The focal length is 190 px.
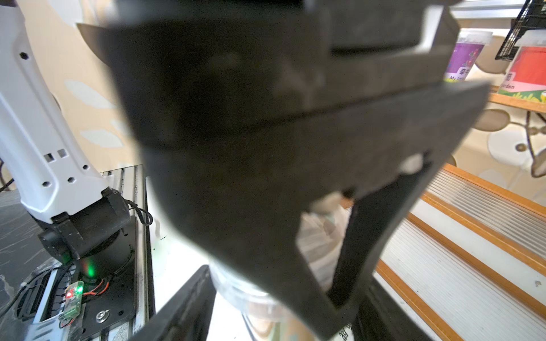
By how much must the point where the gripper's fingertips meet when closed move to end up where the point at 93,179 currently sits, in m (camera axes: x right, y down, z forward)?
(-0.231, -0.035, 0.143)

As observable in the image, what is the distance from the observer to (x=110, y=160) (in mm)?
533

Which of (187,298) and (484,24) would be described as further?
(484,24)

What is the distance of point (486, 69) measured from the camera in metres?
0.341

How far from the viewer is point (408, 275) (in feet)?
1.154

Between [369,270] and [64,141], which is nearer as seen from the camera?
[369,270]

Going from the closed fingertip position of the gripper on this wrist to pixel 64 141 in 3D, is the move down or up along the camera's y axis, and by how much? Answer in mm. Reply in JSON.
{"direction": "up", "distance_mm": 76}

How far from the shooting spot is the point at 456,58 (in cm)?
27.5

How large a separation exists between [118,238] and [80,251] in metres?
0.056

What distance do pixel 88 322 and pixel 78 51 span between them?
0.482 metres

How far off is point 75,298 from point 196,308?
342 millimetres

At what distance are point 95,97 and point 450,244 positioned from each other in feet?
2.826

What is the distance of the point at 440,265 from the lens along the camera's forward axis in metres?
0.370

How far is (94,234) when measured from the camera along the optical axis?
24.9cm

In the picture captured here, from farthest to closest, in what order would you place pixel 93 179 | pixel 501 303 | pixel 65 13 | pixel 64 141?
1. pixel 65 13
2. pixel 501 303
3. pixel 93 179
4. pixel 64 141

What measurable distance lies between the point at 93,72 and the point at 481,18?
2.793ft

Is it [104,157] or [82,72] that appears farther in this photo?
[104,157]

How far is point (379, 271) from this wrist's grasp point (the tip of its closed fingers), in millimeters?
338

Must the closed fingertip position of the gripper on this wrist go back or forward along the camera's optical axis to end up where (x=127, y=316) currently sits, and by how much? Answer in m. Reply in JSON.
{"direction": "forward", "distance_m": 0.171}

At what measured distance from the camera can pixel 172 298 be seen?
0.077 metres

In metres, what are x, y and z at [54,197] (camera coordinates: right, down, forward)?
(-0.248, 0.032, 0.212)

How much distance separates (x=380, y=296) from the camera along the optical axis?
0.235 ft

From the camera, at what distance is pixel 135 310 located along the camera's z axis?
27.7 centimetres

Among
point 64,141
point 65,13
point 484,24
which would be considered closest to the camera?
point 64,141

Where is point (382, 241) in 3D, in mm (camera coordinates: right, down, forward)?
(32, 22, 59)

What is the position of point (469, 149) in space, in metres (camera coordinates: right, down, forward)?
(0.485, -0.041, 0.481)

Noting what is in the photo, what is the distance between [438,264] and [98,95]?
0.821 m
